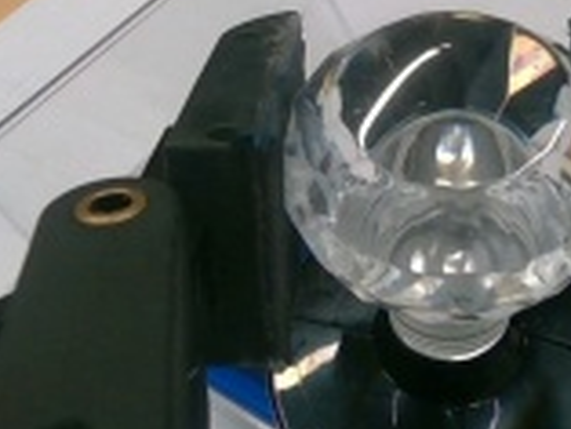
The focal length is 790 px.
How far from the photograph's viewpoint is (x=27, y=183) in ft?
0.773

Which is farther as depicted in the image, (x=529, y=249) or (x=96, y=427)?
(x=529, y=249)

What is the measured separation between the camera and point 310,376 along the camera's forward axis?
109 mm

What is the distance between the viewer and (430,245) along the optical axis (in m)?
0.082

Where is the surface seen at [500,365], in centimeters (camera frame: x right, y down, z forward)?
(2.8, 2.0, 10.2)

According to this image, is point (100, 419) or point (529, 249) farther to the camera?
point (529, 249)

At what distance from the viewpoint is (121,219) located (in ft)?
0.256

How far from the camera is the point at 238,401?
0.247 meters

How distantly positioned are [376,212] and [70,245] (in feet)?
0.099

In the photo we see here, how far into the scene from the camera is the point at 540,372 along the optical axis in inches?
4.10

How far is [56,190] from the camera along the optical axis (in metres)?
0.242

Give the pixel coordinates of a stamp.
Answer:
(452, 172)

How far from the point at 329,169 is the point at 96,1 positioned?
0.364 metres

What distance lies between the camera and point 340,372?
4.28 inches

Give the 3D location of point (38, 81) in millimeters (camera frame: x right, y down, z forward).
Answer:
(-115, -64, 388)

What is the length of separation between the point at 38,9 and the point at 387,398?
374 mm

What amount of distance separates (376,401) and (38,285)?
2.04 inches
